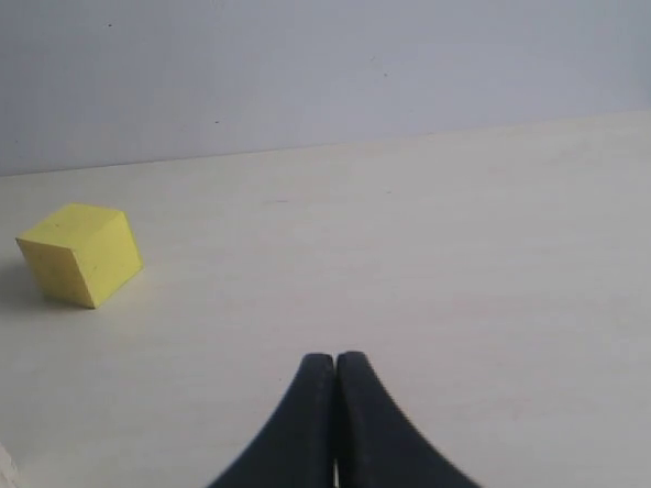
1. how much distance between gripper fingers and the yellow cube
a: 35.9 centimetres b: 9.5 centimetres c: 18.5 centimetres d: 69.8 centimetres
a: 35.9 centimetres
